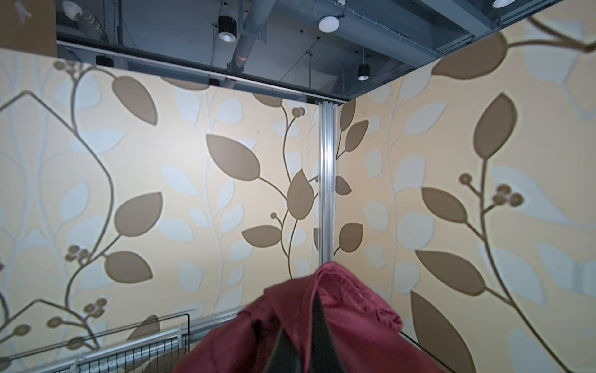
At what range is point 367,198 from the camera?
0.51 m

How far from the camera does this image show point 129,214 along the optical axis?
423mm

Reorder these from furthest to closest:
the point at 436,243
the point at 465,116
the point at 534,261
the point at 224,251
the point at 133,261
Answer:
the point at 224,251
the point at 133,261
the point at 436,243
the point at 465,116
the point at 534,261

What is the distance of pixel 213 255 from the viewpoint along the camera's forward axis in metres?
0.50

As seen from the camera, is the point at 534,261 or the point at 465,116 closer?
the point at 534,261

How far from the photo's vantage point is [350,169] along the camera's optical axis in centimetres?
56.4

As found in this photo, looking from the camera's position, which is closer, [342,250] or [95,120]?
[95,120]

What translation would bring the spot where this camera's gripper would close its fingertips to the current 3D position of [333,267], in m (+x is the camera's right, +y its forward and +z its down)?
(0.017, 0.014, -0.009)

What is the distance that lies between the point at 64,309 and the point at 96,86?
38.9cm

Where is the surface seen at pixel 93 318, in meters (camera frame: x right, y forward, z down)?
(-0.404, 0.401, 0.246)

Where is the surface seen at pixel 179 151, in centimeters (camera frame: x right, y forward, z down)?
(-27.5, 46.4, -6.3)

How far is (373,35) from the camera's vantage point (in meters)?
2.36

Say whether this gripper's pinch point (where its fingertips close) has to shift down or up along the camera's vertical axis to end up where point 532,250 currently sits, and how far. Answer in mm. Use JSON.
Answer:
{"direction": "down", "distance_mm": 30}

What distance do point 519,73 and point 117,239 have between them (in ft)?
2.32

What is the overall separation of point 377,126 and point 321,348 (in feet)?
1.58

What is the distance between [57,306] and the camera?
37.8cm

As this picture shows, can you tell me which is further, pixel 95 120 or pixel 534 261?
pixel 95 120

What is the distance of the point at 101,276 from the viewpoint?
40.6 cm

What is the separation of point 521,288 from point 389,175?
25.2 cm

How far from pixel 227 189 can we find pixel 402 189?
0.40m

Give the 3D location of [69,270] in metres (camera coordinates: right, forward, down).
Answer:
(-0.429, 0.384, 0.153)

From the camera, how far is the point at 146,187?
0.44m

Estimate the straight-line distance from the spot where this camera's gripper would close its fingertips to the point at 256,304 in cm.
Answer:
2.0

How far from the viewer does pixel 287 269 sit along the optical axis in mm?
598

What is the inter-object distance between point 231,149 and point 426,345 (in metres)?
0.55

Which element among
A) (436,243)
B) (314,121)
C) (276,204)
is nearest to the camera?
(436,243)

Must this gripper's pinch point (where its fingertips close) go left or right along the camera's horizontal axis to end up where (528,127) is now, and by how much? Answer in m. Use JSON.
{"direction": "right", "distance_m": 0.284}
